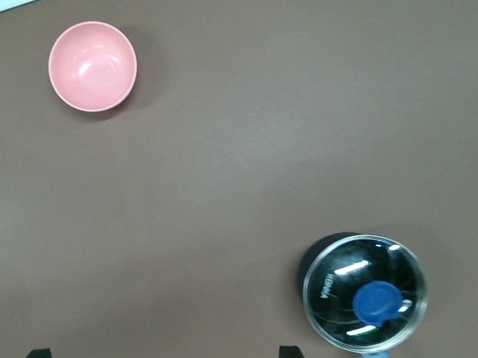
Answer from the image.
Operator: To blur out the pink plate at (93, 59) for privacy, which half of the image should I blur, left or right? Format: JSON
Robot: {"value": "left"}
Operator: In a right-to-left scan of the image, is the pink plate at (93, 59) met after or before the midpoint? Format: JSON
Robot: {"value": "after"}
